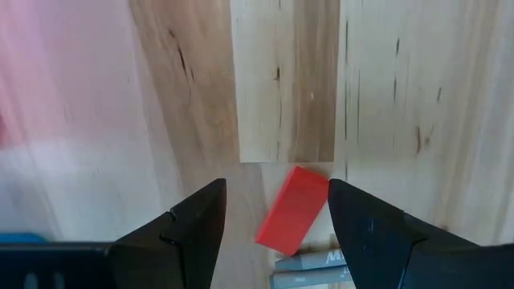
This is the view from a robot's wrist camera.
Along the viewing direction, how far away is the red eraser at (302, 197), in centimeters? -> 12.4cm
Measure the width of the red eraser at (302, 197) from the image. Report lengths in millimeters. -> 21mm
